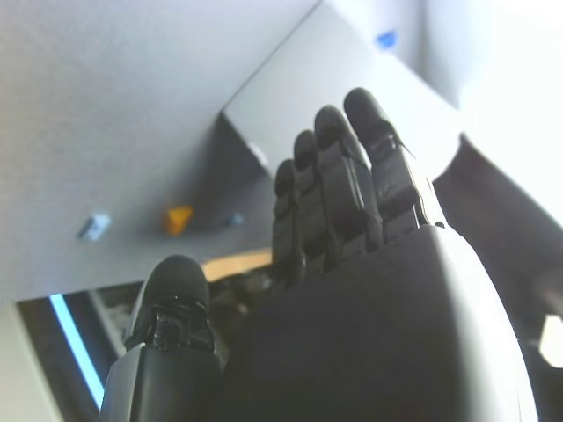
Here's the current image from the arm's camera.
Input: I need to know which of the surface at (191, 132) and the surface at (104, 338) is farther from the camera.
A: the surface at (191, 132)
B: the surface at (104, 338)
Output: B
Input: farther from camera: the surface at (31, 37) than the surface at (29, 265)?
A: No
B: Yes
Output: A
Input: The surface at (529, 172) or the surface at (337, 58), farther from camera?
A: the surface at (337, 58)
B: the surface at (529, 172)
Output: B
Input: Distance from the surface at (529, 172) to the surface at (191, 132)?
A: 19.7 inches
B: 13.2 inches
Output: A
Input: What is the depth value of the surface at (221, 89)?
A: 5.9 inches
B: 10.9 inches
Output: B
Input: Tell me the distance between the surface at (221, 89) and the surface at (29, 265).
A: 3.4 inches
B: 6.2 inches
C: 20.6 inches
D: 11.3 inches
Output: D
